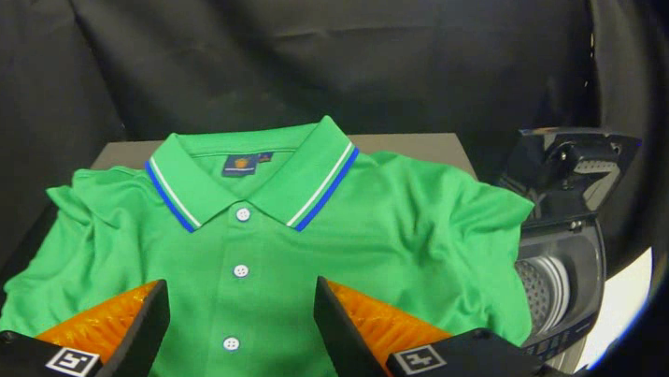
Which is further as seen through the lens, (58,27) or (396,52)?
(396,52)

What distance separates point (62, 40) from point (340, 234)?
2.265 ft

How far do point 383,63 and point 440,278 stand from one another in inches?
27.18

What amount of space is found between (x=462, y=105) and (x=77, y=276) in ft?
3.22

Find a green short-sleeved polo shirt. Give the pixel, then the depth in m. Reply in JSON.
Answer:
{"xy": [258, 255], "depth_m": 0.200}

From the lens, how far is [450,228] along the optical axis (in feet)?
0.72

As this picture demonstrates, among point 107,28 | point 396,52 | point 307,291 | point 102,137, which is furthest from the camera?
point 396,52

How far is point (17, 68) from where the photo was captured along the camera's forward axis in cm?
28.5

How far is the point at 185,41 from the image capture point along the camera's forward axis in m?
0.56

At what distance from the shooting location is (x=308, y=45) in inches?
26.25

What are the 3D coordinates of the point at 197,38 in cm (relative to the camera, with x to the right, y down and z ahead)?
(-29.3, -39.8, 57.1)

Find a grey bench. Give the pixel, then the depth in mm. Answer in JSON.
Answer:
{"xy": [434, 147], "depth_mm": 290}

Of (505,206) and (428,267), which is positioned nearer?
(428,267)

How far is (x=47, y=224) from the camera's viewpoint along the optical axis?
1.378 ft

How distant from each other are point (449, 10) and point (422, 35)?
0.400ft

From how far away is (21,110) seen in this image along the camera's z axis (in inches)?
12.75

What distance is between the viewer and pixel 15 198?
339 mm

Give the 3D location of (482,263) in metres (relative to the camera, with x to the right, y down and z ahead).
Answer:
(0.117, 0.064, 0.207)

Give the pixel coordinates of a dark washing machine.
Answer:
(561,265)

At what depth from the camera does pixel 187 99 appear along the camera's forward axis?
67.3 cm
